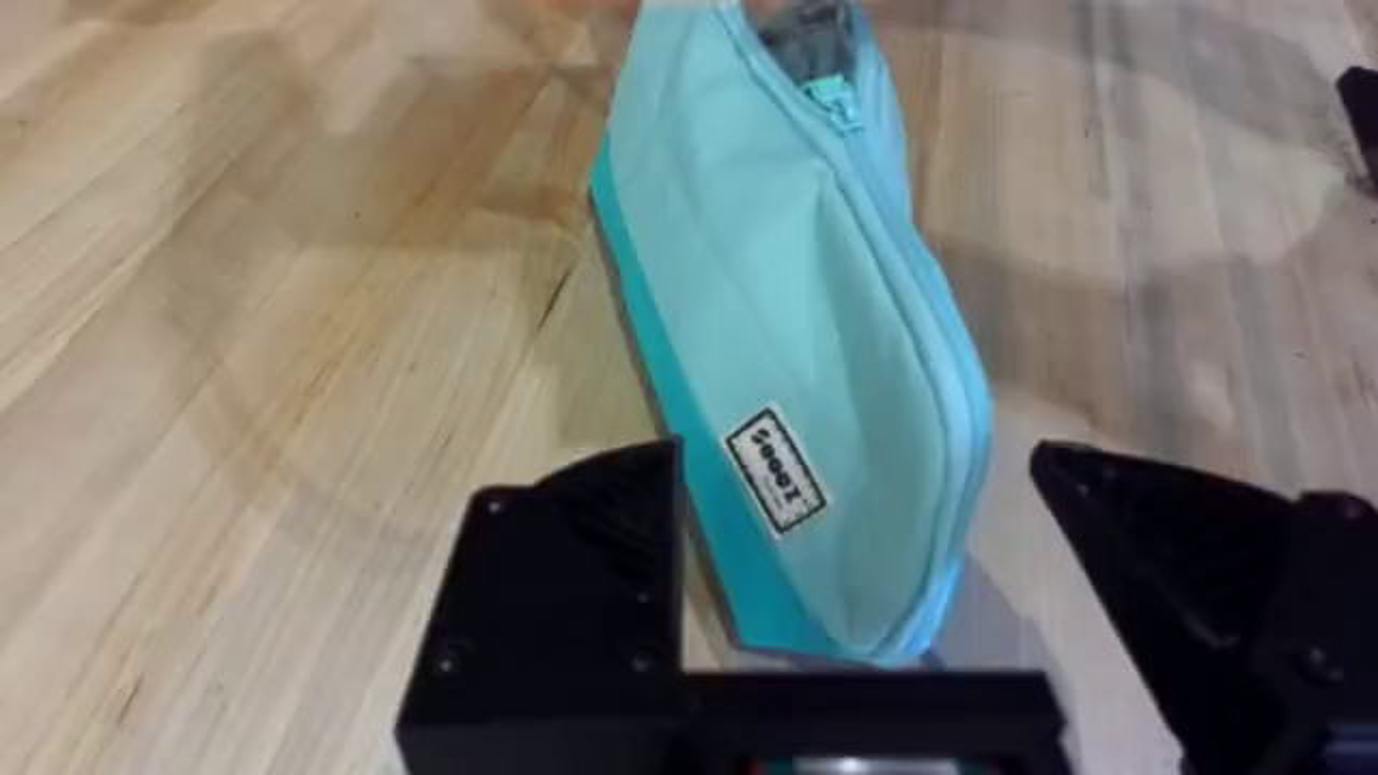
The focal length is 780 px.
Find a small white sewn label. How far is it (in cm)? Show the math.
Location: (776, 472)
Edge pixels: (748, 420), (802, 521)
Apparent size = √((802 − 748)² + (521 − 420)²) = 115 px
Physical size ≈ 3.2 cm
Distance from the camera = focal length × physical size ÷ apparent size = 780 × 3.2 ÷ 115 = 21.7 cm
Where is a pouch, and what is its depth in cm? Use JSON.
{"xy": [808, 367], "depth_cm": 21.6}
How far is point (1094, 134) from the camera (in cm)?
40.8
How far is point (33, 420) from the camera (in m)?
0.237
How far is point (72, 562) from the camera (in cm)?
21.7
